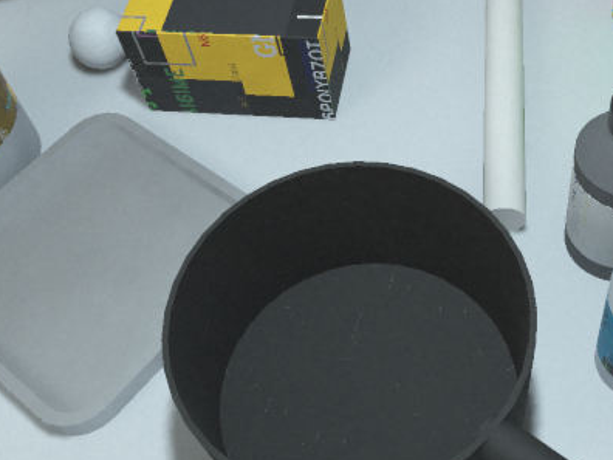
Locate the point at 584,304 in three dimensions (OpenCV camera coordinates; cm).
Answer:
(15.3, 4.1, 50.7)

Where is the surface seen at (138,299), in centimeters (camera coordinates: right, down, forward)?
(-9.8, 4.1, 55.1)

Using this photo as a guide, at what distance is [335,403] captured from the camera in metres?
0.495

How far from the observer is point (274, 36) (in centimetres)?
55.0

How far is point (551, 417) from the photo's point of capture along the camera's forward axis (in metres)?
0.476

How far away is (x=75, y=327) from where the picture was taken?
547mm

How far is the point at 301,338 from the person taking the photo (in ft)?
1.702

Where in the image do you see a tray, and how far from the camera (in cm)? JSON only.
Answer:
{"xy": [75, 270], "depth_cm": 57.0}

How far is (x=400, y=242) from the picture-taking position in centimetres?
51.3

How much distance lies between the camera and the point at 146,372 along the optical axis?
1.697 ft

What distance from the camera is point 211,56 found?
0.576m
